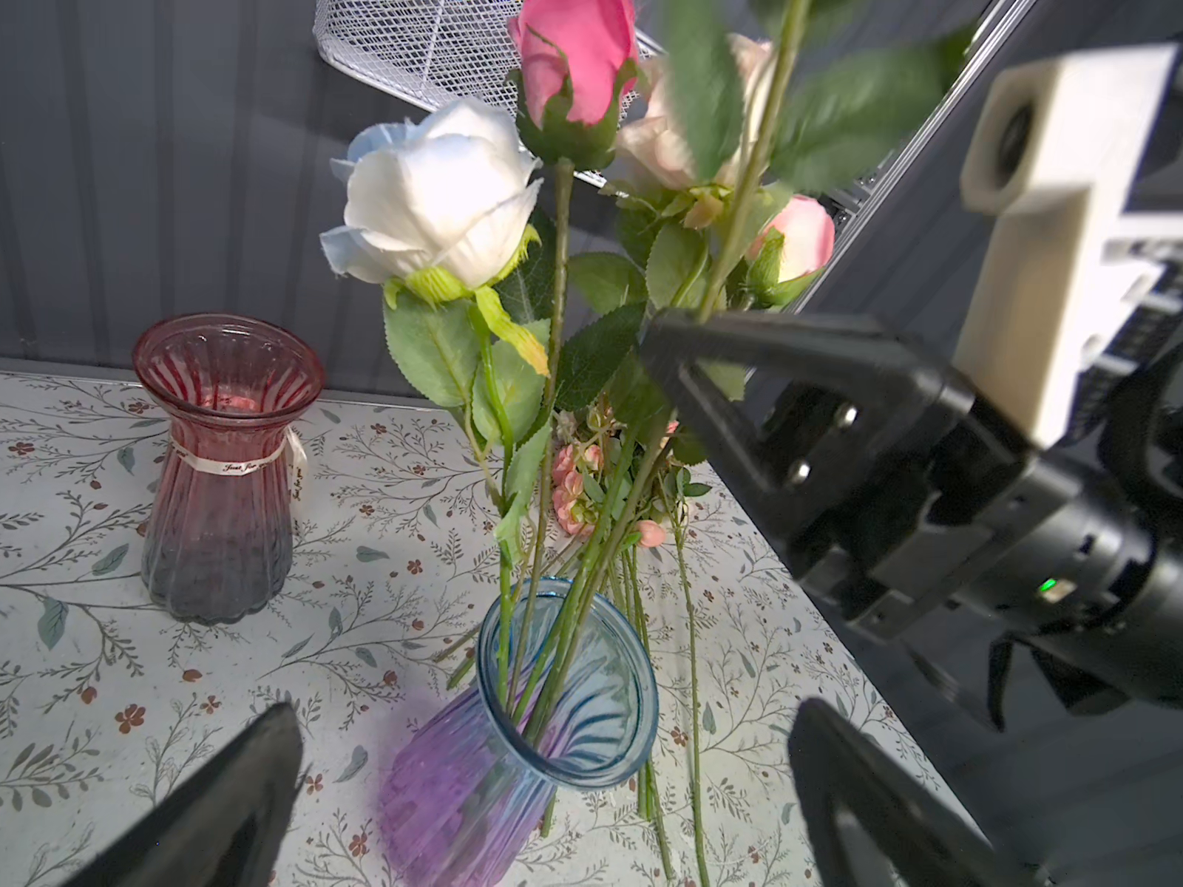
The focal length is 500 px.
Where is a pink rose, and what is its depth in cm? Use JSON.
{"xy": [611, 47], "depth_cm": 18.0}
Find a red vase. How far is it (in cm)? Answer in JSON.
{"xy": [231, 374], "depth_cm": 34.0}
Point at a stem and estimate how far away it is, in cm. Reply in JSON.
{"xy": [562, 164], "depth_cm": 19.3}
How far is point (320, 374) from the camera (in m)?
0.33
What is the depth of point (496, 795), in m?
0.27
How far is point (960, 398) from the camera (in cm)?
13.5
